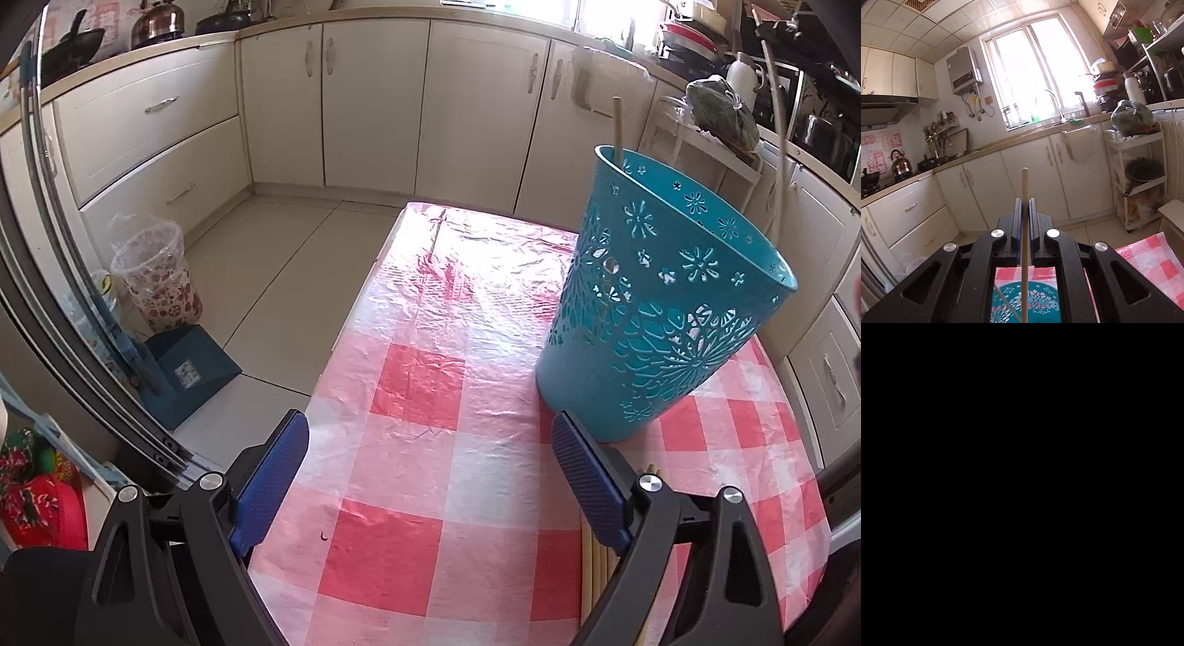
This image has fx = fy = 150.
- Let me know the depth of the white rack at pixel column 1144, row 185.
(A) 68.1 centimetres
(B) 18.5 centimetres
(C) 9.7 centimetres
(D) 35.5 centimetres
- (A)
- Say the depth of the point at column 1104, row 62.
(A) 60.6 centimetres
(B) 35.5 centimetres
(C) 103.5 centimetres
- (C)
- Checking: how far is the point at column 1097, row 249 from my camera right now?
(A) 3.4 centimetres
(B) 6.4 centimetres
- (B)
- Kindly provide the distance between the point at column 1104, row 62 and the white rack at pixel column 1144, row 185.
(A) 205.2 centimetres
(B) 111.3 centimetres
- (B)
